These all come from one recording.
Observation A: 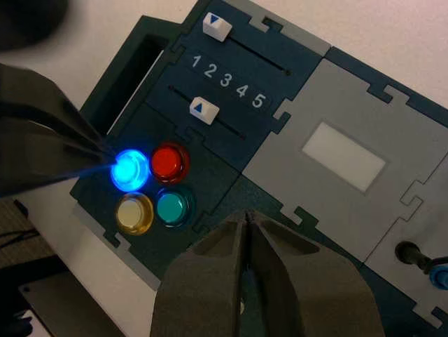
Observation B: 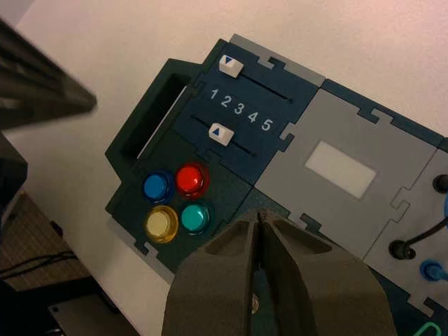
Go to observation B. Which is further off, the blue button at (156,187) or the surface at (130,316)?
The surface at (130,316).
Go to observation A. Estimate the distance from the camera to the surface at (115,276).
32.3 cm.
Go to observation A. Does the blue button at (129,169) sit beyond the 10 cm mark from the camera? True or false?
True.
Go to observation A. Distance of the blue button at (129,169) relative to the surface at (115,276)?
15.8 cm.
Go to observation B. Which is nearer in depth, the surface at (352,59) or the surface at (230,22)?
The surface at (352,59).
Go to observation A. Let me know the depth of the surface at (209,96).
22.2 cm.
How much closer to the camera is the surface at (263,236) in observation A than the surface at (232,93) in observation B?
16.3 cm.
